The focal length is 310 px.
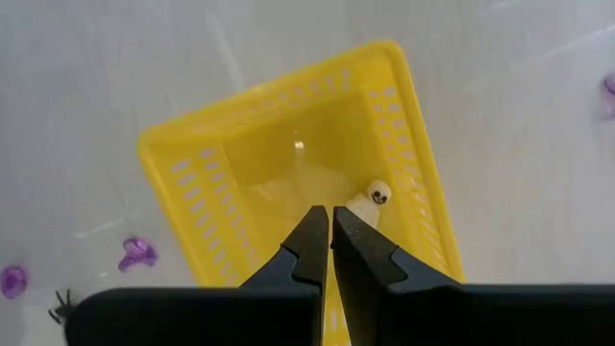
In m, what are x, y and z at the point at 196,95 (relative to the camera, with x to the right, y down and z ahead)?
(-0.063, -0.043, 0.178)

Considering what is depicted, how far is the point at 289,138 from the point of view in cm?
17.4

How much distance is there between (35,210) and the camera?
205 millimetres

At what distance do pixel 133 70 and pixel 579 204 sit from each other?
0.267 metres

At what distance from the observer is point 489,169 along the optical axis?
6.94 inches

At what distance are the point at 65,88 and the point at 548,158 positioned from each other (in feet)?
0.920

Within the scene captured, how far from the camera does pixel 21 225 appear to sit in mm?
208

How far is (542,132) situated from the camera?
169mm

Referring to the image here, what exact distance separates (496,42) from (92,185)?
0.249 metres

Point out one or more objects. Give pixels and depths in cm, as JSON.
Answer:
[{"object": "small white ghost-like trinket", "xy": [369, 199], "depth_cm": 17.4}]

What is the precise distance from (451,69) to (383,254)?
0.133 metres

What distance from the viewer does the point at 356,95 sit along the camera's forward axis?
0.532 feet

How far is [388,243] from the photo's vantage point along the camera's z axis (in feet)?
0.254

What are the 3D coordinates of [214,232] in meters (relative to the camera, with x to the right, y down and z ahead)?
(-0.046, 0.030, 0.157)

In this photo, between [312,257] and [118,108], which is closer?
[312,257]

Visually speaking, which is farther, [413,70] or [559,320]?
[413,70]

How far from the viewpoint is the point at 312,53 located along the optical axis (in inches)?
6.63

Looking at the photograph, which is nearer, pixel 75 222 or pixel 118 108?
pixel 118 108
